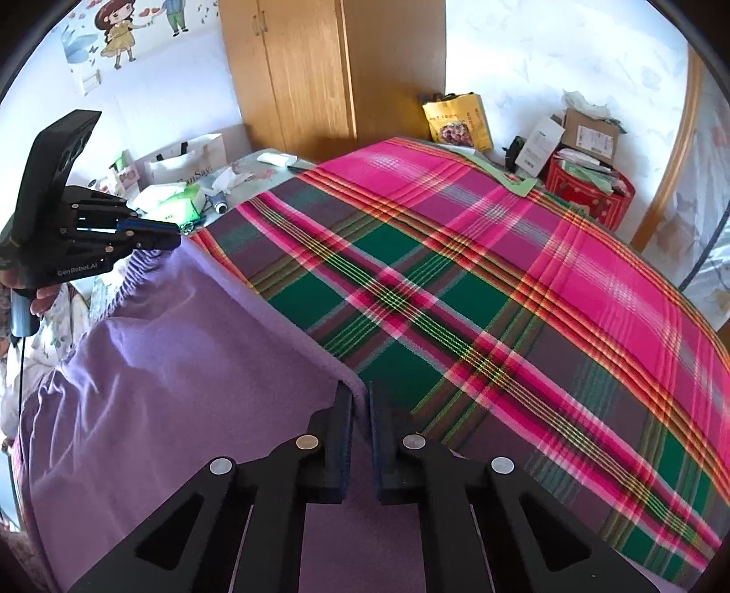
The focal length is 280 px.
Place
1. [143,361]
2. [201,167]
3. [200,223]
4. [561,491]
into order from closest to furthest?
[561,491] < [143,361] < [200,223] < [201,167]

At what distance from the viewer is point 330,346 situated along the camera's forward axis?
0.515 feet

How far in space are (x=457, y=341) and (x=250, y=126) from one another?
4.909ft

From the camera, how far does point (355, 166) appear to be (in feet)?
0.936

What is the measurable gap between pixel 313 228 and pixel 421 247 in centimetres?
8.9

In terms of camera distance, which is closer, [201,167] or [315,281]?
[315,281]

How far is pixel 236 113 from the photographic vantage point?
108.1 centimetres

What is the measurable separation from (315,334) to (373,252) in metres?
0.076

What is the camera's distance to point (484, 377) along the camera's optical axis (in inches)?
5.49

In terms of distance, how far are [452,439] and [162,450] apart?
0.160 metres

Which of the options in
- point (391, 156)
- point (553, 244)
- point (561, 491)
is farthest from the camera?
point (391, 156)

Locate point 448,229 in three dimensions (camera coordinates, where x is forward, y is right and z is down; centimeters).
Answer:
(21.2, 6.7, -6.7)

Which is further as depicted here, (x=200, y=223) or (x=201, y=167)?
(x=201, y=167)

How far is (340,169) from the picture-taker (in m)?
0.283

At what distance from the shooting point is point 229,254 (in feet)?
0.696

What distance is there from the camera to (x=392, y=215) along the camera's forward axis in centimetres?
22.6

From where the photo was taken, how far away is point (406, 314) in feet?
0.546

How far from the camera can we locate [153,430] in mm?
124

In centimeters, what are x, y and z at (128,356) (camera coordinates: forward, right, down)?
(15.2, -17.4, 3.2)

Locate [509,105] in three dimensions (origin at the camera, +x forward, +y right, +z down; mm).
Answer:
(762, 563, -807)

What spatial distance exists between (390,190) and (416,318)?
148 mm

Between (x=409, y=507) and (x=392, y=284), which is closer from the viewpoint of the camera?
(x=409, y=507)

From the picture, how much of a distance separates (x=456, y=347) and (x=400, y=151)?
26.9 centimetres
